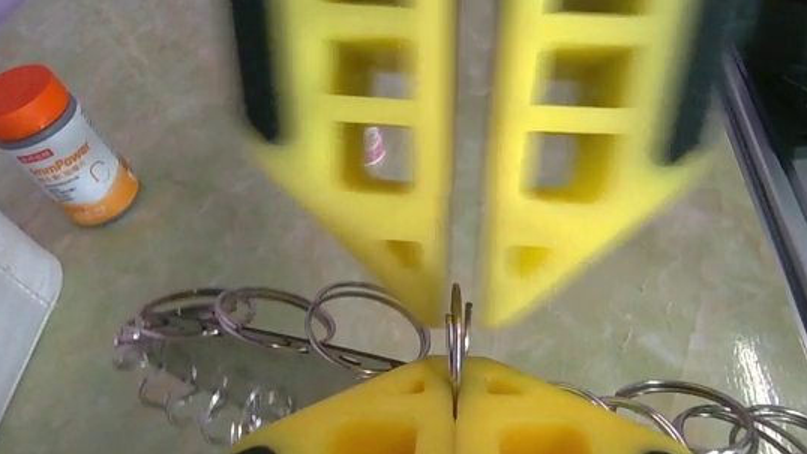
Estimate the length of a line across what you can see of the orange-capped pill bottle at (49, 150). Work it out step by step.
Physical span ≈ 5.0 cm
Edge pixels: (27, 173), (85, 116)
Apparent span = √((85 - 27)² + (173 - 116)²) = 81 px
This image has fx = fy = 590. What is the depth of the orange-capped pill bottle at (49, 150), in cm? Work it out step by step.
Distance = focal length × physical span / apparent span = 590 × 5.0 / 81 = 36.4 cm
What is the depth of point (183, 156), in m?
0.459
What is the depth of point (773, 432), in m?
0.274
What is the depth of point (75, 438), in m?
0.316
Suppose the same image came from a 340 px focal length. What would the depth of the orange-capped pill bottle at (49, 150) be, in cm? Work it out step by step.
Distance = focal length × physical span / apparent span = 340 × 5.0 / 81 = 21.0 cm
